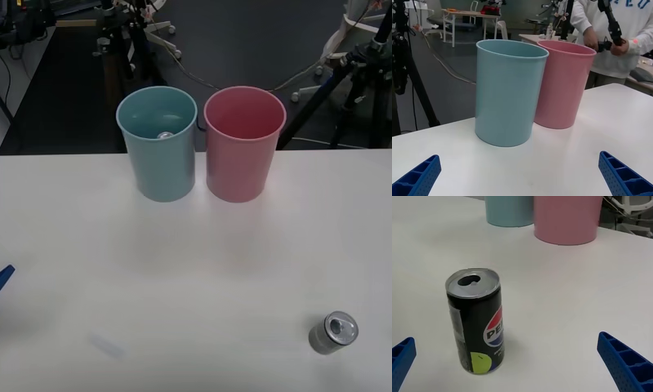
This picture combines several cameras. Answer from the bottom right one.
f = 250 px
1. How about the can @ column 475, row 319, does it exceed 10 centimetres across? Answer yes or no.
No.
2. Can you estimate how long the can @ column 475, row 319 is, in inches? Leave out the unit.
4.5
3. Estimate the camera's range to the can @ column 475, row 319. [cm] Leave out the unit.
22.5
